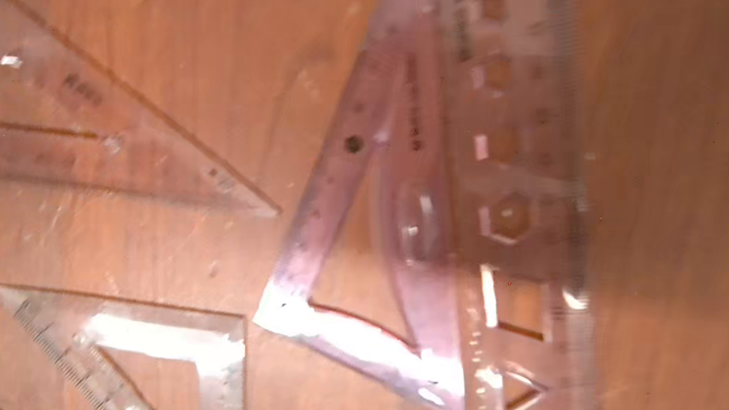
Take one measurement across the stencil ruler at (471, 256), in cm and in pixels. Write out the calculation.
Physical size ≈ 8.5 cm
Endpoints: (276, 267), (584, 251)
Size in the image = √((584 - 276)² + (267 - 251)²) = 308 px
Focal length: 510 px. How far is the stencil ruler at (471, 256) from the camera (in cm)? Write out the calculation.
Depth = focal length · physical size / size in the image = 510 · 8.5 / 308 = 14.1 cm
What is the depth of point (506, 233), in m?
0.137
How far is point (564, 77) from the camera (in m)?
0.126
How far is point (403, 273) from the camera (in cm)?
14.4
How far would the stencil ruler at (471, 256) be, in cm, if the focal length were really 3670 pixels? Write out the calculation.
Depth = focal length · physical size / size in the image = 3670 · 8.5 / 308 = 101.3 cm
